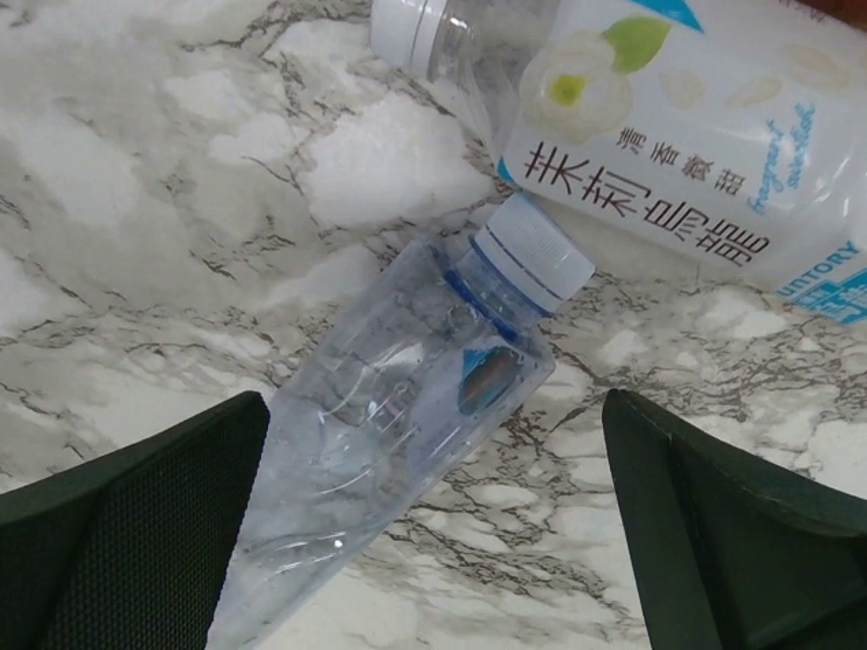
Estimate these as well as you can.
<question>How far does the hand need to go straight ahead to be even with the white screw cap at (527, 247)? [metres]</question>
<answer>0.033</answer>
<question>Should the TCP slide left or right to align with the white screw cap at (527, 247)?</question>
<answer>right</answer>
